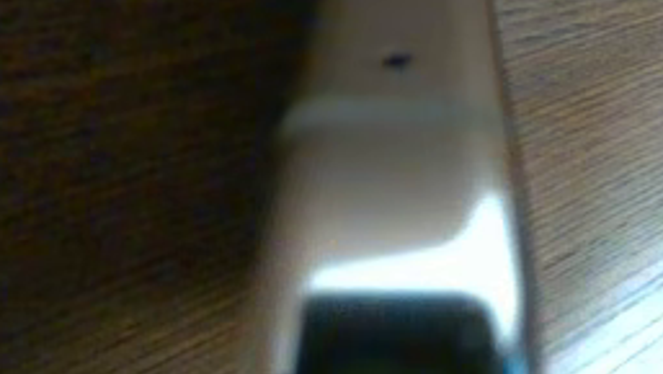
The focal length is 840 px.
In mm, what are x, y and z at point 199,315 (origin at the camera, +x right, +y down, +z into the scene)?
(-15, 14, 98)

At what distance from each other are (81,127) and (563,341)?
0.385 feet

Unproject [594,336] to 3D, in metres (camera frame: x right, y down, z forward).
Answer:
(0.056, 0.032, 0.175)

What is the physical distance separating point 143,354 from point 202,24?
38 millimetres

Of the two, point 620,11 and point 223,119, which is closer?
point 223,119

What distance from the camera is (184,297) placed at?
0.10 meters

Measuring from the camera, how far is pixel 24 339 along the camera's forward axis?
8.4 centimetres

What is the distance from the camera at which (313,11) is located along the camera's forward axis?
0.09 metres

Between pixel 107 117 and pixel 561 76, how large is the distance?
0.229ft

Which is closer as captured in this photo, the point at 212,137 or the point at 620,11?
the point at 212,137

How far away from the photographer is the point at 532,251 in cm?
13.5

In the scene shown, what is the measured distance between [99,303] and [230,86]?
0.03 meters

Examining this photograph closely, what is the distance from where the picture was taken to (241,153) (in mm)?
90

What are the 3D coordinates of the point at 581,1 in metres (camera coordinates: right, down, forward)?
(0.036, -0.027, 0.115)

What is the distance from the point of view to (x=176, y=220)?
89 mm

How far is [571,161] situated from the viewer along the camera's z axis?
0.14 m

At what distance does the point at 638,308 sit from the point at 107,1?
148 mm

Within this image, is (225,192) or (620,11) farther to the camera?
(620,11)

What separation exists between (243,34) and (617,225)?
3.93 inches

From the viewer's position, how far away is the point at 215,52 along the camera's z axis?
0.08 meters

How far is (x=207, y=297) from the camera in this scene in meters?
0.10
